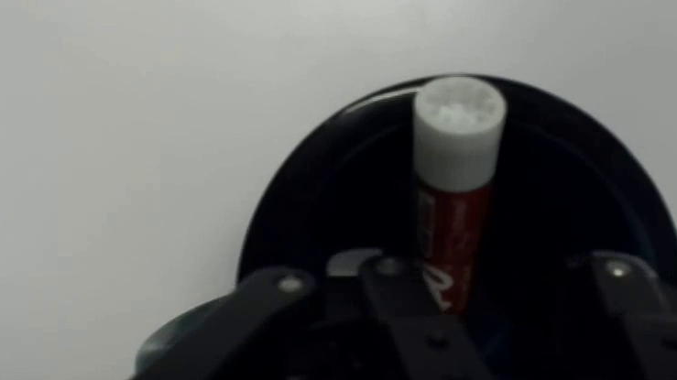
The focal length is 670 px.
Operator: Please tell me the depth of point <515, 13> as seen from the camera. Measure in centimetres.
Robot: Estimated at 24.2 centimetres.
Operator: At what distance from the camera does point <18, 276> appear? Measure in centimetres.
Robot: Maybe 23.1 centimetres.
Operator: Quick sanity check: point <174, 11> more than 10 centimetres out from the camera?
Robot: yes
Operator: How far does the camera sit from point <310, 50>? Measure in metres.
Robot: Roughly 0.237 metres.
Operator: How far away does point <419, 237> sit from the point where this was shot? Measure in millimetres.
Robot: 159 millimetres.
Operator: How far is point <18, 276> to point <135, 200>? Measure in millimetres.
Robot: It comes to 47 millimetres.
